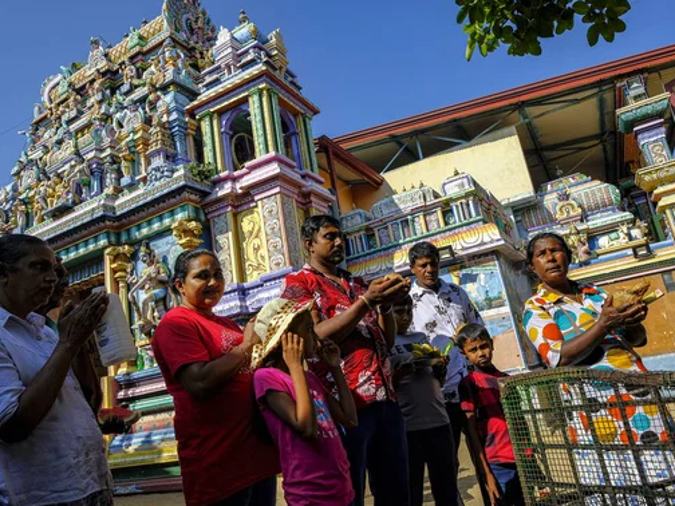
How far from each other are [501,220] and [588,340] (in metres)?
7.87

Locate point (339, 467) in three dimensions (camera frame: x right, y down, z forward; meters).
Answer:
(0.01, 0.73, 1.71)

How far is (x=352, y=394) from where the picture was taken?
212 cm

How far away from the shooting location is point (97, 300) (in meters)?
1.54

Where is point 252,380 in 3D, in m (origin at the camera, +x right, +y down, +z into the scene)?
(-0.33, 0.49, 1.95)

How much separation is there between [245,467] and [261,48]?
29.8 feet

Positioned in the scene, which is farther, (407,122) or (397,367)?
(407,122)

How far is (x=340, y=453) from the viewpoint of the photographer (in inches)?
69.7

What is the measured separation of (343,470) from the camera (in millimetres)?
1732

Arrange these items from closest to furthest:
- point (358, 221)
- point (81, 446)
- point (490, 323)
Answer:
point (81, 446) < point (490, 323) < point (358, 221)

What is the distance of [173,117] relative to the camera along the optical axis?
32.8 feet

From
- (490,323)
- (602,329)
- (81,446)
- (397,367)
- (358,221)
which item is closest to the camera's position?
(81,446)

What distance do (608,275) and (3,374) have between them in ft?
30.2

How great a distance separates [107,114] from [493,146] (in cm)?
872

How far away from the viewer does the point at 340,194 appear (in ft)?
39.8

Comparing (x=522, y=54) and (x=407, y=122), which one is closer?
(x=522, y=54)

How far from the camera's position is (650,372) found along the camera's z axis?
4.86ft

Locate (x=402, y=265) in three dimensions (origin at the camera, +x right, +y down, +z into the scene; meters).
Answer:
(1.15, 0.23, 8.94)

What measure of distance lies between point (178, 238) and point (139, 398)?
2613 mm

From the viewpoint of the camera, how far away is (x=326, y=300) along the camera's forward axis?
224 centimetres

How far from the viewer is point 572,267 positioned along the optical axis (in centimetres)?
902

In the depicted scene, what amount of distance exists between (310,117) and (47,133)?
7.57m

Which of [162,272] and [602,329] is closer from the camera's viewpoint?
[602,329]
